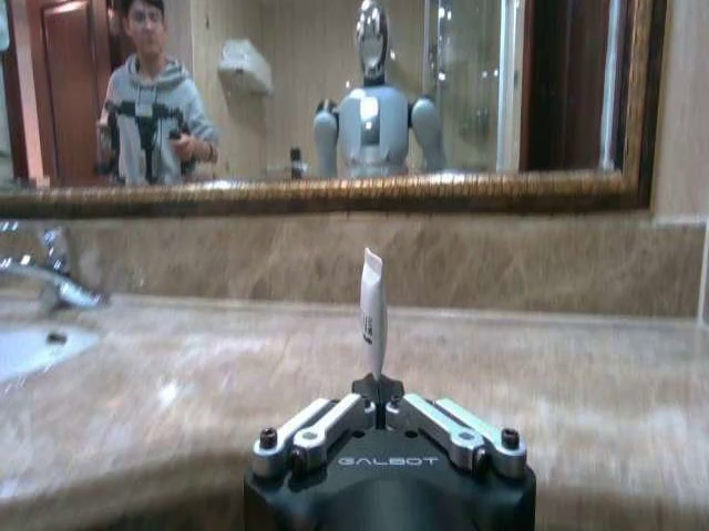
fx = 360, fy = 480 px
1. how far is the surface at (277, 136) from the surface at (58, 117) in real life
No need to be exact. Say it as you would aloud.
One hundred fifty-two centimetres.
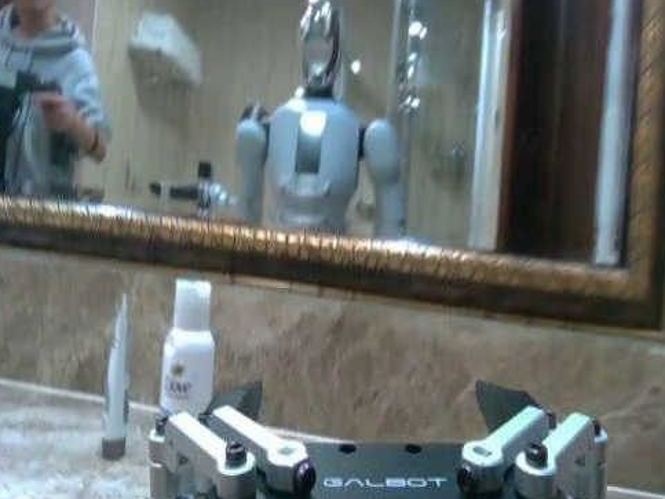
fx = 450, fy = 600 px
2. how far is the surface at (163, 265) from the surface at (269, 375) in real life
No need to be exact. Say it as you would aloud.
Seventeen centimetres.
